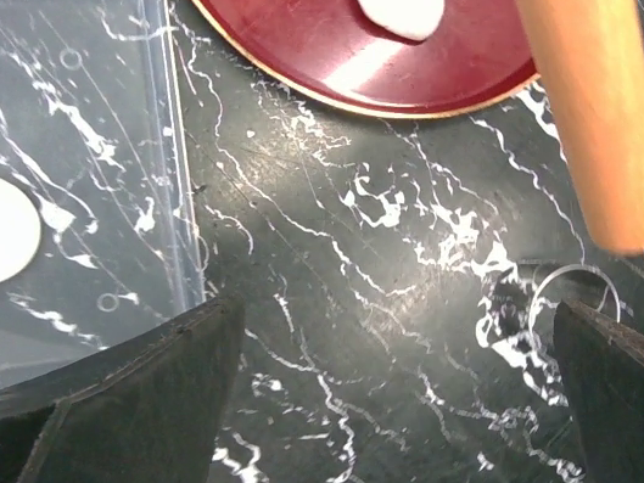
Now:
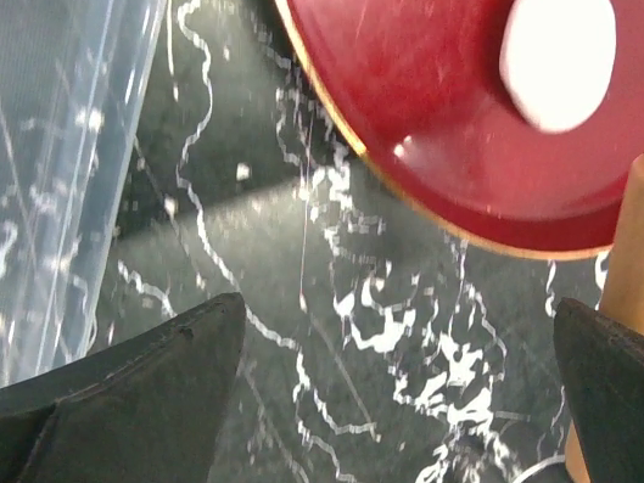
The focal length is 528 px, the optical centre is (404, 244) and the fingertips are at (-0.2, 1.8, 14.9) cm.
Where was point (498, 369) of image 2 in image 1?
[497, 223]
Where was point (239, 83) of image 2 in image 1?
[230, 87]
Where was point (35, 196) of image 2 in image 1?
[155, 179]
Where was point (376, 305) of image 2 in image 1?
[371, 195]
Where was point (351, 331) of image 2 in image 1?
[361, 216]
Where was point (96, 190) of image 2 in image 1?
[181, 167]
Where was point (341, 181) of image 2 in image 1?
[309, 120]
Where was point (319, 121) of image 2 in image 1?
[280, 89]
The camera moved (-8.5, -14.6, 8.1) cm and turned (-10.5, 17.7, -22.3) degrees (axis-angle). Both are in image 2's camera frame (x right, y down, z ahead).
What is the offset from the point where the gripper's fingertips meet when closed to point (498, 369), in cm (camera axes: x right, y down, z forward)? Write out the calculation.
Same point in image 1: (497, 223)
Lens distortion: small
Without the rotation = (497, 223) rotated by (10.5, -17.7, 22.3) degrees = (357, 132)
Disparity in y = 132 - 369 = -237 px
Pixels from centre = 132 - 244 = -112 px
Depth = (focal length × move down - pixels from centre × move ahead) / disparity = (528 × (-14.6) - (-112) × 8.1) / (-237) = (-7708.8 - (-907.2)) / (-237) = -6801.6 / (-237) = 28.7 cm
Right of the camera = (x - centre x) × depth / focal length = (498 - 404) × 28.7 / 528 = 5.1 cm
Down from the camera = (y - centre y) × depth / focal length = (369 - 244) × 28.7 / 528 = 6.8 cm
Offset = (right, down, depth) - fingertips = (5.1, 6.8, 28.7) - (-0.2, 1.8, 14.9) = (5.3, 5.0, 13.8) cm
If I closed now, would that point be between the fingertips? no
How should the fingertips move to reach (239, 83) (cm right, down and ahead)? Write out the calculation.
Same point in image 1: (230, 87)
Lens distortion: small
Without the rotation = (230, 87) rotated by (10.5, -17.7, 22.3) degrees = (117, -167)
Disparity in y = -167 - 83 = -250 px
Pixels from centre = -167 - 244 = -411 px
Depth = (focal length × move down - pixels from centre × move ahead) / disparity = (528 × (-14.6) - (-411) × 8.1) / (-250) = (-7708.8 - (-3329.1)) / (-250) = -4379.7 / (-250) = 17.5 cm
Right of the camera = (x - centre x) × depth / focal length = (239 - 404) × 17.5 / 528 = -5.5 cm
Down from the camera = (y - centre y) × depth / focal length = (83 - 244) × 17.5 / 528 = -5.3 cm
Offset = (right, down, depth) - fingertips = (-5.5, -5.3, 17.5) - (-0.2, 1.8, 14.9) = (-5.3, -7.1, 2.6) cm
If I closed now, would that point be between the fingertips? no
